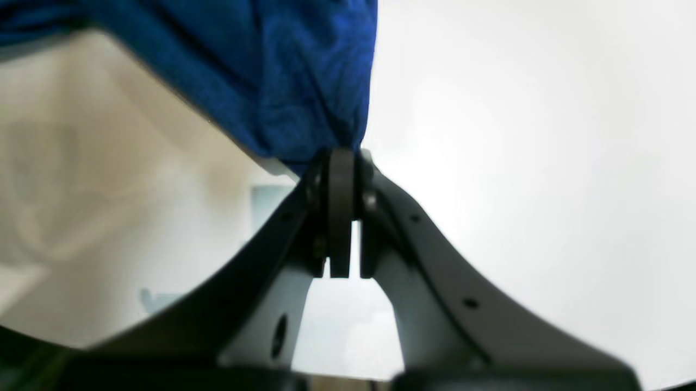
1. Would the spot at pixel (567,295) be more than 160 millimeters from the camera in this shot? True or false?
True
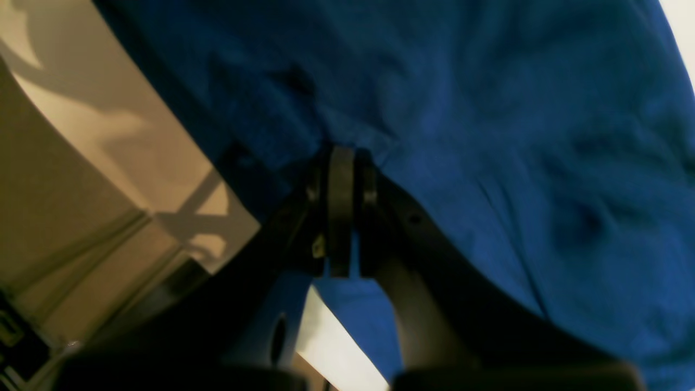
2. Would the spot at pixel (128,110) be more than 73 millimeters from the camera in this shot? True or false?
True
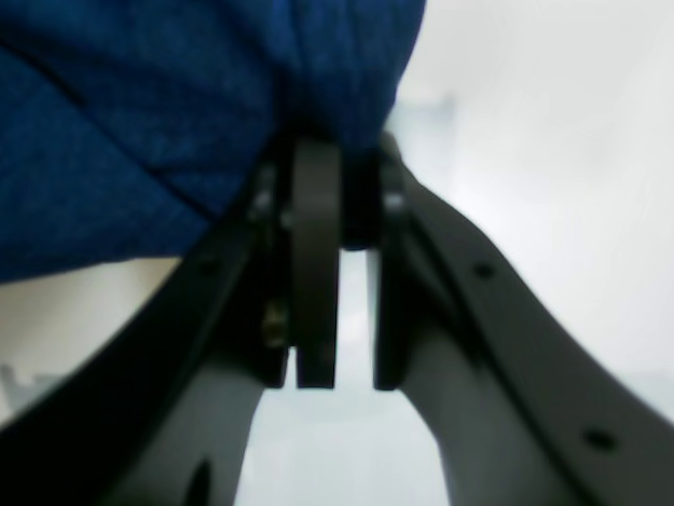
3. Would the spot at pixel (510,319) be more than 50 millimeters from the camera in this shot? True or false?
True
